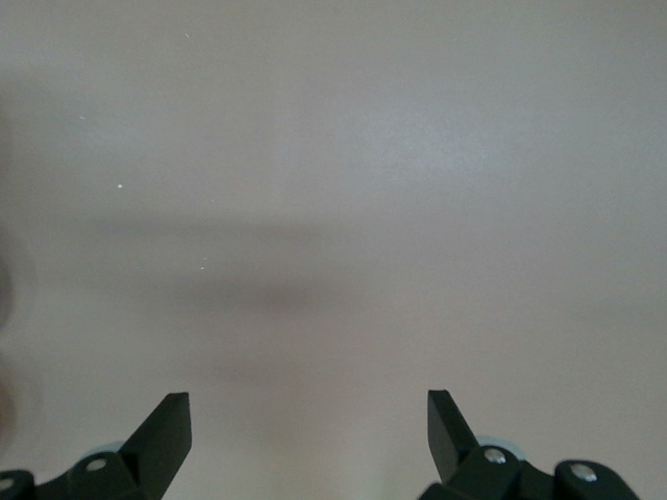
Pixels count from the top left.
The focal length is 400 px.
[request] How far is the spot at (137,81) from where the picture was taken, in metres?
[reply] ~0.537 metres
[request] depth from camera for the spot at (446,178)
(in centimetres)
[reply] ~54.2 centimetres
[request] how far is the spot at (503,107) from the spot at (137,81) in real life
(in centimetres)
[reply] ~48.8 centimetres
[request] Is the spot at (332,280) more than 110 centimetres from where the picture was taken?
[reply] Nope
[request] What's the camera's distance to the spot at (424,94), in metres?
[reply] ~0.523 metres
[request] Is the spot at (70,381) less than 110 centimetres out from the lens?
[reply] Yep
